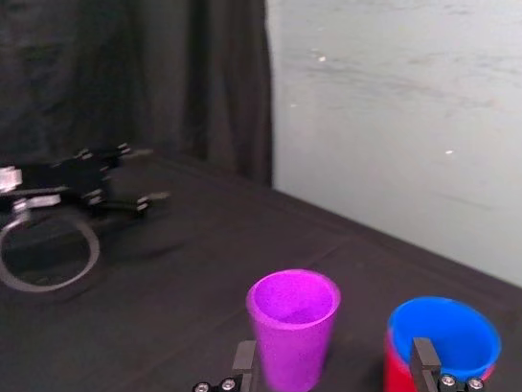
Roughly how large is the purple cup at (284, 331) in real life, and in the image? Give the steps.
True span ≈ 9.6 cm
Endpoints: (270, 388), (301, 269)
Apparent span = √((301 − 270)² + (388 − 269)²) = 123 px
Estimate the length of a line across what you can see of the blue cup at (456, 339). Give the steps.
True span ≈ 6.6 cm
Endpoints: (390, 319), (499, 353)
Apparent span = √((499 − 390)² + (353 − 319)²) = 114 px
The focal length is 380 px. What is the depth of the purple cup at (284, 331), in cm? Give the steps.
Depth = focal length × true span / apparent span = 380 × 9.6 / 123 = 29.7 cm
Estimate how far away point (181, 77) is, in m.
0.826
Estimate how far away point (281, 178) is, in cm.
104.4
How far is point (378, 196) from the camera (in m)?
0.856
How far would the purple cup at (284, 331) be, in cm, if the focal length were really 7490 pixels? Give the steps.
Depth = focal length × true span / apparent span = 7490 × 9.6 / 123 = 584.6 cm
